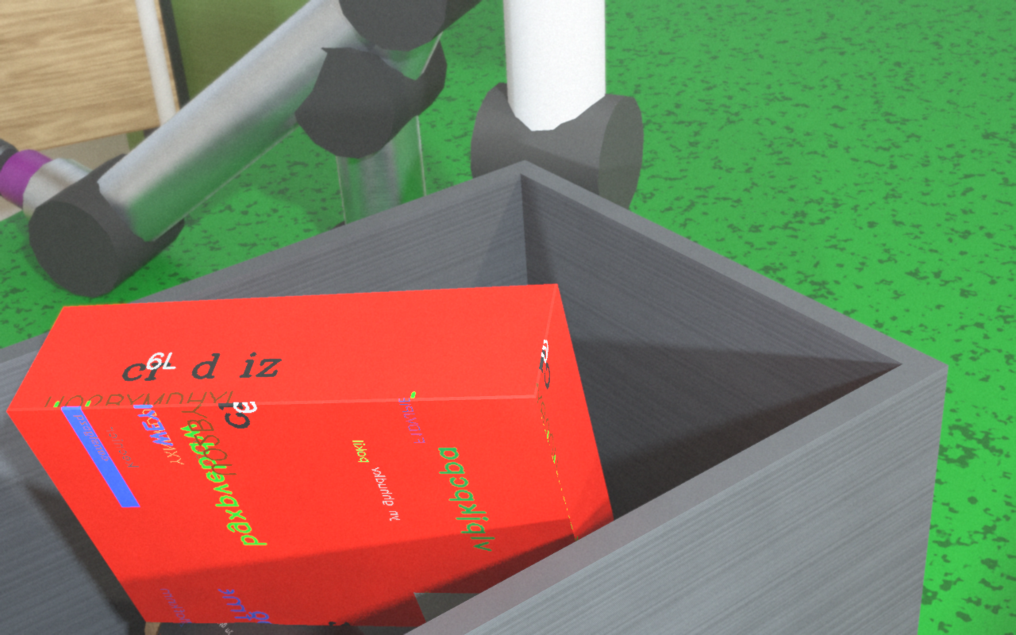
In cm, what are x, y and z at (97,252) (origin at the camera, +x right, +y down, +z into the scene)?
(-33.4, -5.3, 111.6)

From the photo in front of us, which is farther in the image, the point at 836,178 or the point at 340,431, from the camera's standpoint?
the point at 836,178

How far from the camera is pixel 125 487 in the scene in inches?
21.80

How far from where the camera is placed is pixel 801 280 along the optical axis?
1.100 metres

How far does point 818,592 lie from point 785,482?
0.247 ft

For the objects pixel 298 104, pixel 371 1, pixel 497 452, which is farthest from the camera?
pixel 298 104

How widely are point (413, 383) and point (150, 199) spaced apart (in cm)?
67.1

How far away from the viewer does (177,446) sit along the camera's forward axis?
0.529 metres

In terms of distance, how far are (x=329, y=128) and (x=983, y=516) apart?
1.785 feet

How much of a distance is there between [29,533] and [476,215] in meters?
0.290

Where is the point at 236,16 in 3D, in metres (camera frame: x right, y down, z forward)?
(-0.468, -0.519, 2.360)

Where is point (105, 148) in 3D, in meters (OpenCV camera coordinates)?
(-0.898, -0.379, 3.061)

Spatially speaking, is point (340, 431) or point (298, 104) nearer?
point (340, 431)

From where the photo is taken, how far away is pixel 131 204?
1109 millimetres

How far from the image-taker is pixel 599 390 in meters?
0.793

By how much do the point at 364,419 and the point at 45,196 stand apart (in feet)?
2.457

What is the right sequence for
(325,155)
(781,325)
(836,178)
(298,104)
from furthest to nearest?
1. (325,155)
2. (836,178)
3. (298,104)
4. (781,325)

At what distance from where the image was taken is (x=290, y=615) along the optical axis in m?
0.603

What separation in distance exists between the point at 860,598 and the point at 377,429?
24.8 centimetres

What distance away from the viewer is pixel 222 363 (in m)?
0.524

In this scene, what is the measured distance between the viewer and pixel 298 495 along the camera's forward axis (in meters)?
0.540

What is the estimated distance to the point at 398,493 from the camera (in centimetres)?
52.9

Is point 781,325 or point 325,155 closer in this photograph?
point 781,325
